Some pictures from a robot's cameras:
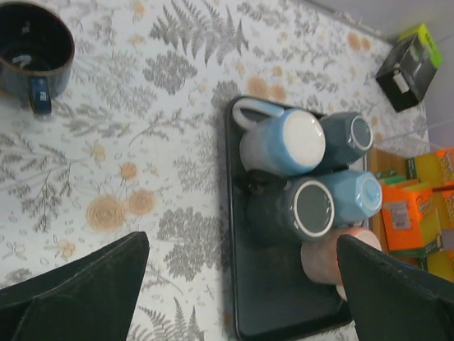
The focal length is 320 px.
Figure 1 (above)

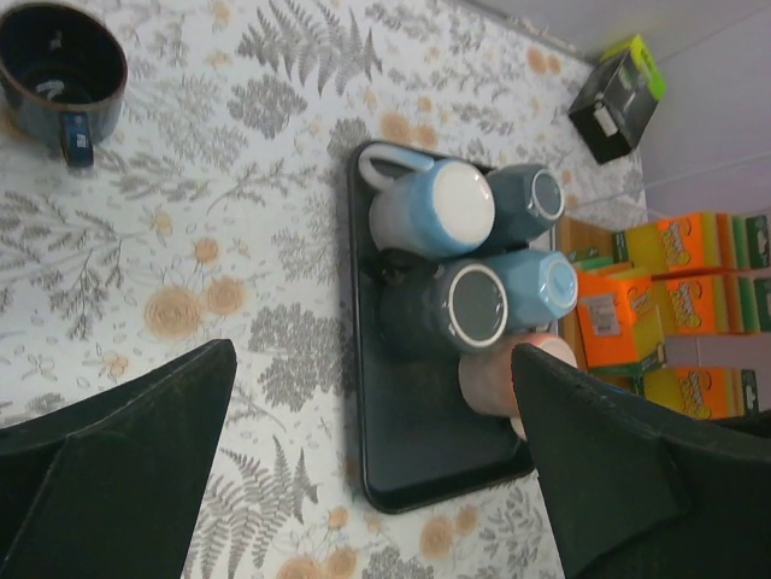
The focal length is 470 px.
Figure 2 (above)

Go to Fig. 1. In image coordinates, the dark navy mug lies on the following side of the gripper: left.
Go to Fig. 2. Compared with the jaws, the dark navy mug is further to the left in the image.
